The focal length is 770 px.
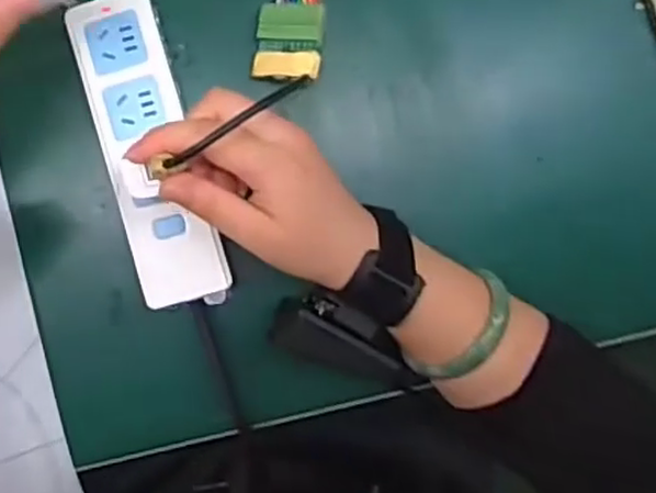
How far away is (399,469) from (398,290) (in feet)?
0.576

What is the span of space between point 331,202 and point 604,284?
0.177 meters

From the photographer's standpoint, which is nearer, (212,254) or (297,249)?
(297,249)

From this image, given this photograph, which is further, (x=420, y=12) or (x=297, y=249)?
(x=420, y=12)

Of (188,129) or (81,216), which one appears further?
(81,216)

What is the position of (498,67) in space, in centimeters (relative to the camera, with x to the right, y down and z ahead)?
(10.1, -11.2, 50.4)

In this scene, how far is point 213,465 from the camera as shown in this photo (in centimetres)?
57.1

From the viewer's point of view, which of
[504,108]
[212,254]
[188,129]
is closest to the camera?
[188,129]

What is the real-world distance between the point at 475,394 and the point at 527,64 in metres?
0.200

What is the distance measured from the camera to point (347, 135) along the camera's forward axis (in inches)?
19.36

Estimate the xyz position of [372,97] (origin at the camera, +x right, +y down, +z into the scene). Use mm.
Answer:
(26, -94, 495)

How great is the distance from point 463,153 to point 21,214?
28.1 cm

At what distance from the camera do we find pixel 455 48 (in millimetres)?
500

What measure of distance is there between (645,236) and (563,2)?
0.146m

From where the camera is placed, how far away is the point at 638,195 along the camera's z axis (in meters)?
0.508

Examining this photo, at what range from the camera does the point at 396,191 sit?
1.624 ft

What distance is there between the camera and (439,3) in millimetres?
496

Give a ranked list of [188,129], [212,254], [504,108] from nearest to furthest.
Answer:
[188,129], [212,254], [504,108]

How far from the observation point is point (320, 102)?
1.605 ft

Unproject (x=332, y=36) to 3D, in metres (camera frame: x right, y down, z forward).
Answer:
(0.002, -0.131, 0.486)

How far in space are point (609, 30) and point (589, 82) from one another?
0.109 feet

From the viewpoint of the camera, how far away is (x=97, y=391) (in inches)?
18.82

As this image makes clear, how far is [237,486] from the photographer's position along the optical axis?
56.7 centimetres
